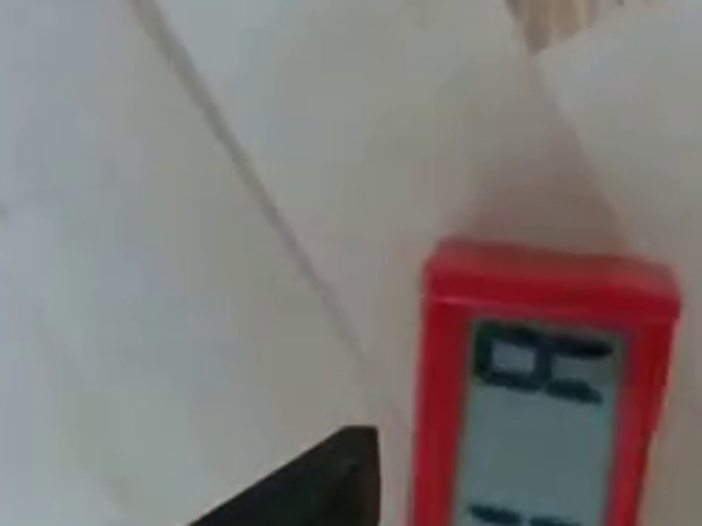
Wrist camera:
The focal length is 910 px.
Depth to the grey display seen at (541,491), please. Answer in cm. Answer in a sentence.
From the lens, the grey display seen at (541,491) is about 12.7 cm away.

So which is further, point (653,418) or point (401,370)? Answer in a sentence.
Seen from the camera, of point (653,418) and point (401,370) the further one is point (401,370).

In this image, is point (538,152) over 5.2 cm away from the camera?
yes

Give me the range from the camera to point (597,510). Answer in cm. Answer in a sentence.
From the viewpoint of this photo, point (597,510) is 12.6 cm away.

